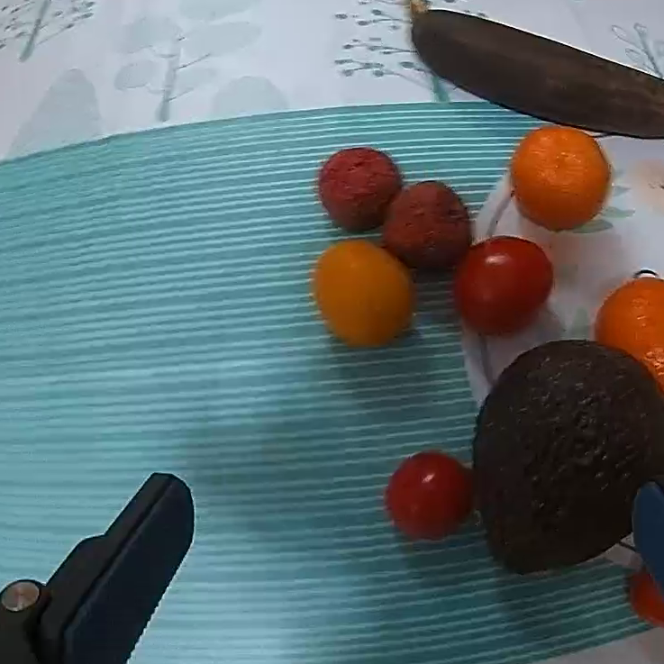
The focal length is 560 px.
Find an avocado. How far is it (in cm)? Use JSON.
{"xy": [568, 456], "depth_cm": 13.1}
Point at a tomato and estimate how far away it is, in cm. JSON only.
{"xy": [431, 494], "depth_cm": 15.5}
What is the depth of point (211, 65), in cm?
23.2
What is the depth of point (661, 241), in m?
0.217
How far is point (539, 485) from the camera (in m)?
0.132
